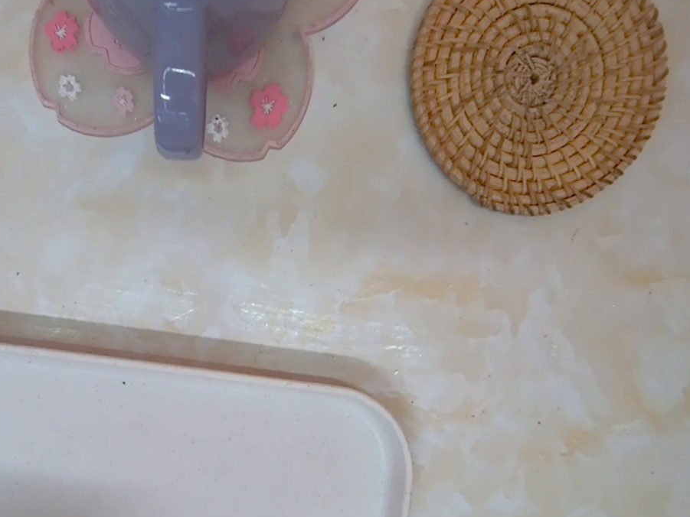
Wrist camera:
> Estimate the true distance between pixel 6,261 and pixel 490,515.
23.8 cm
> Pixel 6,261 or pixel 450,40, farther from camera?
pixel 450,40
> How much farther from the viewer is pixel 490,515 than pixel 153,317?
3.4 cm
